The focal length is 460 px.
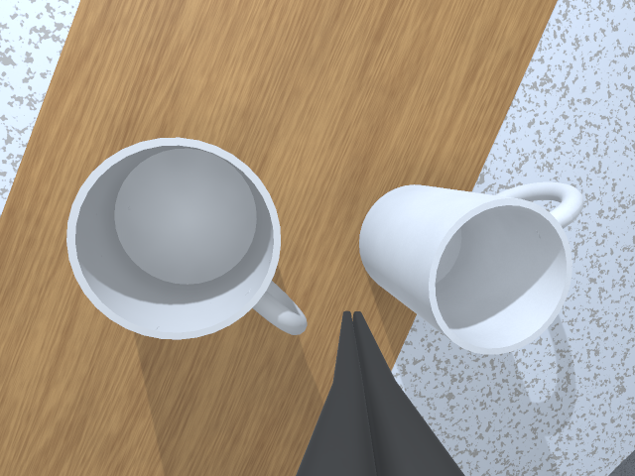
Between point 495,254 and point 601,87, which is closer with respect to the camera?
point 495,254

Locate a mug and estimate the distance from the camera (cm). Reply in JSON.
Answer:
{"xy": [178, 241], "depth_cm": 25.7}

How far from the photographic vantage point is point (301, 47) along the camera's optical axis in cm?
25.7

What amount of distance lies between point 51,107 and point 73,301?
4.06 inches

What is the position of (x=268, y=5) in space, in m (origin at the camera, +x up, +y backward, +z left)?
(0.126, -0.250, 0.026)

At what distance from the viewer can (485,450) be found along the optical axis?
334 mm

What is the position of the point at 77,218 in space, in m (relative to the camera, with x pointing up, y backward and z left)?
(0.007, -0.175, 0.090)

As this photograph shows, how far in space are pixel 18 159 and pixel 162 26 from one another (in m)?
0.100

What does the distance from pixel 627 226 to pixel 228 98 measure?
0.940 ft

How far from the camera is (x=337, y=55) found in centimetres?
26.3

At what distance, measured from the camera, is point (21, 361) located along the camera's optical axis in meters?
0.253

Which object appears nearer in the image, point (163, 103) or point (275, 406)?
point (163, 103)

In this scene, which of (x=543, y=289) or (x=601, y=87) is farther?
(x=601, y=87)

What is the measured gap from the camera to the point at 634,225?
1.080 ft

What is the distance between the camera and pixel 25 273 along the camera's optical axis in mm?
246

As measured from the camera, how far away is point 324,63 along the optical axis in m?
0.262

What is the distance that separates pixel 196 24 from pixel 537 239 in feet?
0.671

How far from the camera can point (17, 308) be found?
248mm
